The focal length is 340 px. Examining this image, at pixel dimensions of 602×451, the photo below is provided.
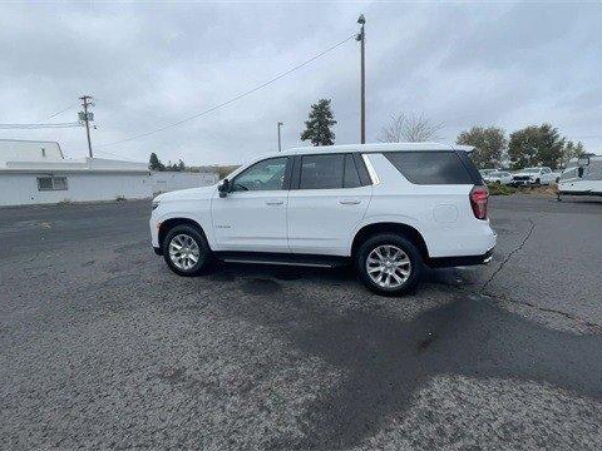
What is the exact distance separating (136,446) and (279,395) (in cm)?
99

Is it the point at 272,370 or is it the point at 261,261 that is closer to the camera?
the point at 272,370

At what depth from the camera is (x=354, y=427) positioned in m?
2.29

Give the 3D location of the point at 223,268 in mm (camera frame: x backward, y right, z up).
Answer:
(-5974, -1314, -749)

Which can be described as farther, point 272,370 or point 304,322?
point 304,322

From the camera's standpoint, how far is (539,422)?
7.38ft

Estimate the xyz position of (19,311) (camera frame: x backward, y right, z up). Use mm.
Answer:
(-4595, -3622, -1111)

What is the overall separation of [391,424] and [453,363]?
3.23 feet

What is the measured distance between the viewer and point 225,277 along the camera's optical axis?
217 inches

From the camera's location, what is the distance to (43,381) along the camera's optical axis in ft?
9.76

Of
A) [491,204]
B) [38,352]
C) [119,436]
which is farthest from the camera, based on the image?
[491,204]

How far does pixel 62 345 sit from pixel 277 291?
2464 mm

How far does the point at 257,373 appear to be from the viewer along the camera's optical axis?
2941 millimetres

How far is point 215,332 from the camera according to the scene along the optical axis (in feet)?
12.2

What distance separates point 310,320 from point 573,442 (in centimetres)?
246

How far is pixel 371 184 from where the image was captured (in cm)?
443

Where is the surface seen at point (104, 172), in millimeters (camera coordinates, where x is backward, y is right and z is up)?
(-33014, -18317, 4991)

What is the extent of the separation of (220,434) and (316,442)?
65 cm

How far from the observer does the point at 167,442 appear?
88.7 inches

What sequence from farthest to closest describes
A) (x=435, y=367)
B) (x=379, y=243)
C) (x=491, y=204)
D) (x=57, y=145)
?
1. (x=57, y=145)
2. (x=491, y=204)
3. (x=379, y=243)
4. (x=435, y=367)

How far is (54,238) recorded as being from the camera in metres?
10.6

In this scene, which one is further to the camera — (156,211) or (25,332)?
(156,211)

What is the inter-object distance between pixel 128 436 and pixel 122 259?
5.49 metres
